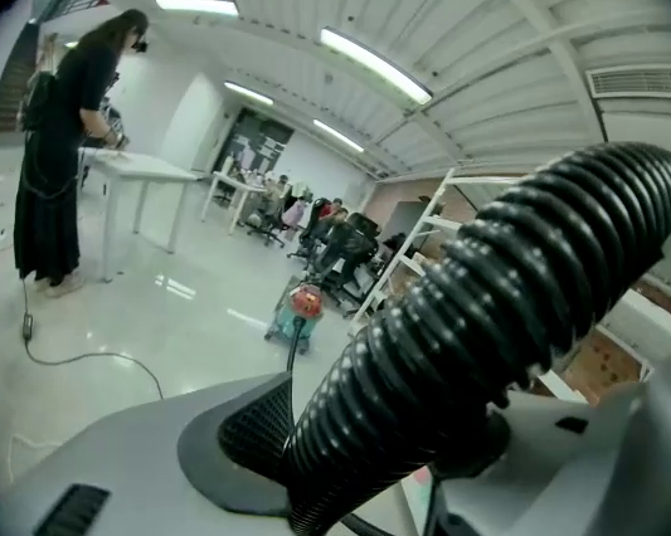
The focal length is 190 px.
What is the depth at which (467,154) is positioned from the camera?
2314 mm

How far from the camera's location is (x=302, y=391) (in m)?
1.100

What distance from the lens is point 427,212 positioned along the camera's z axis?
164.4cm

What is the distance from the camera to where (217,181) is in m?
2.411

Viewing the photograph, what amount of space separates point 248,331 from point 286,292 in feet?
1.513

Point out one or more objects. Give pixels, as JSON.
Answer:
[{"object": "white table", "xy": [146, 180]}]

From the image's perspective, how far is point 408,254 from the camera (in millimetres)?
1910

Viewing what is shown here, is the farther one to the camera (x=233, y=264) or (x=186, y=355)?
(x=233, y=264)

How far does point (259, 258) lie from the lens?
2572 mm

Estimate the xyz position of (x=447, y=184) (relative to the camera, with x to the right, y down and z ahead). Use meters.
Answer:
(1.027, -0.798, 1.539)

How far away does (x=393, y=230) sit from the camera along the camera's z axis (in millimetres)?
2600

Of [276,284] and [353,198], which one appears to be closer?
[276,284]

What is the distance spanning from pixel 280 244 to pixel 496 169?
359.1cm

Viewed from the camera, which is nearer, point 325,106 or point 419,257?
point 419,257

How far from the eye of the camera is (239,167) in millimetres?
2576

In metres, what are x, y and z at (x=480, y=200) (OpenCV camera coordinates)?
(1.350, -0.661, 1.477)

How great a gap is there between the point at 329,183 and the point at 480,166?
4041 mm

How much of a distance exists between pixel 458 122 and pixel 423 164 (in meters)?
1.734
